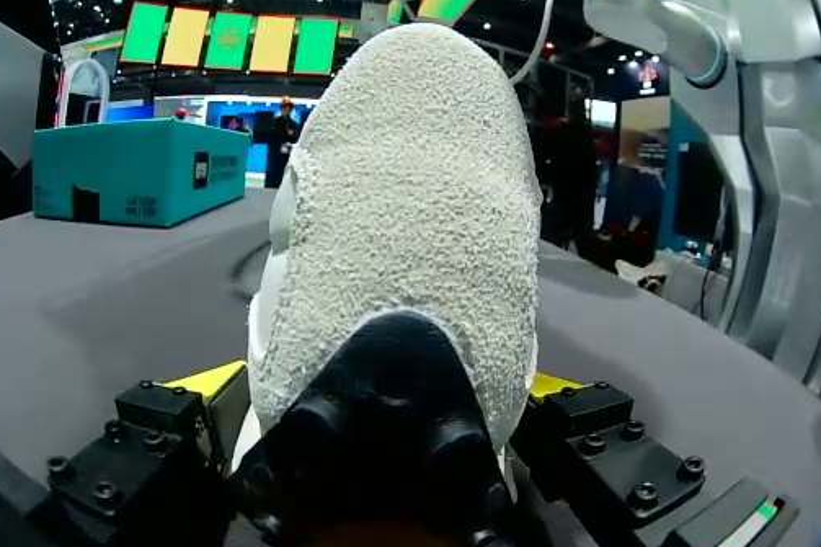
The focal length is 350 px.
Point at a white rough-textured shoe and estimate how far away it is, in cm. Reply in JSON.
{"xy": [405, 209], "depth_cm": 7.2}
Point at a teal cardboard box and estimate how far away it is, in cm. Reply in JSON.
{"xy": [159, 172], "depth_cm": 35.9}
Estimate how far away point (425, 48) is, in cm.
7.9
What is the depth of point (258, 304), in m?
0.08
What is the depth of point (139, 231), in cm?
35.2
